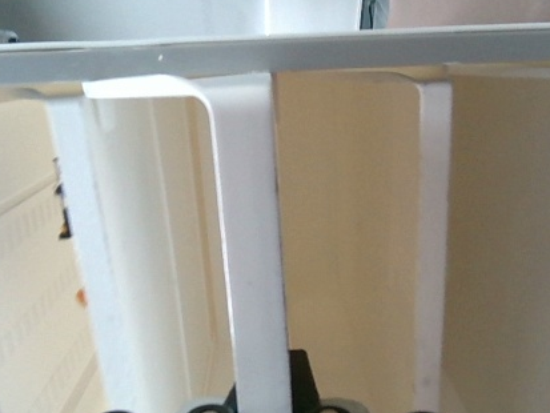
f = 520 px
If I'm looking through this camera, how far away is the spot at <29, 191> in millimetres? Answer in JSON.
Answer: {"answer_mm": 290}
between the spot at <434, 401> and the spot at <52, 335> which is further from camera
Answer in JSON.
Answer: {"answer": "spot at <52, 335>"}
Is the spot at <293, 112> at less than 300mm from the camera? Answer in JSON.
Answer: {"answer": false}
Find the depth of the spot at <286, 376>. Use millimetres. Answer in JSON.
Answer: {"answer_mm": 122}
Tell me how far into the scene the spot at <502, 165> sits, measured from the camera. Use millimetres. Answer in JSON.
Answer: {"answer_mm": 244}
Quick one: depth of the spot at <79, 379> in millimetres? Answer in JSON.
Answer: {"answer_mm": 343}
